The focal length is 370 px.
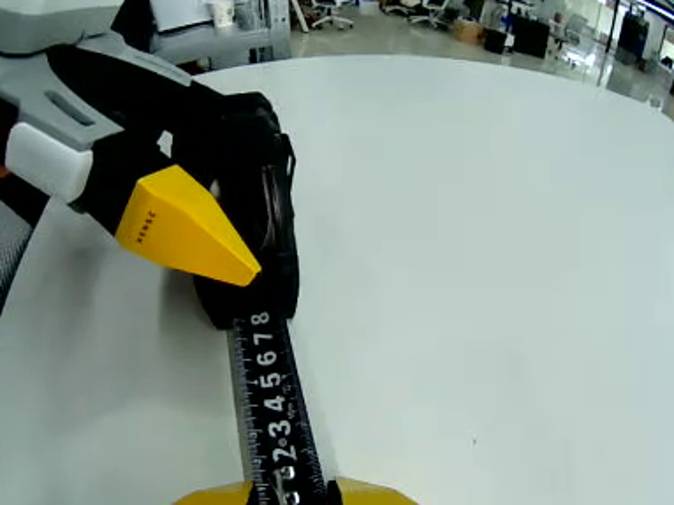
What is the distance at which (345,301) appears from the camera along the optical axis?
175 millimetres

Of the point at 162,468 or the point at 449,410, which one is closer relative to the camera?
the point at 162,468

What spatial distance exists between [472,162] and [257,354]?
223 mm

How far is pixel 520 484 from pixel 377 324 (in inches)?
3.74

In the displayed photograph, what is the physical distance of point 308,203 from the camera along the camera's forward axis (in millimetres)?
228

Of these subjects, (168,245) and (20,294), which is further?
(20,294)

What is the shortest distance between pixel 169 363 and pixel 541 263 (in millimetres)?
208

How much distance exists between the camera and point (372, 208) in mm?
226

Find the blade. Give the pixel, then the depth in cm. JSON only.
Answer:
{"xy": [273, 403], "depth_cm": 12.3}

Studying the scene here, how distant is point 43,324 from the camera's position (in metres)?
0.158

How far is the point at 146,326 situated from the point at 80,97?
4.36 inches

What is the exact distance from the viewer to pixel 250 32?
0.833 metres

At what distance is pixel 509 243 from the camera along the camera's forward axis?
0.210 metres

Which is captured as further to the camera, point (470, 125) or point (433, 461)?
point (470, 125)

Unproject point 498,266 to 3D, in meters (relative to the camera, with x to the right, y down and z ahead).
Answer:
(0.091, 0.005, 0.196)

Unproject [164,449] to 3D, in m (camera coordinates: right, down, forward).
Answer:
(-0.066, 0.076, 0.119)

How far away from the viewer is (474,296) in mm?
180

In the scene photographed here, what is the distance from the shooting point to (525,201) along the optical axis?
0.800ft
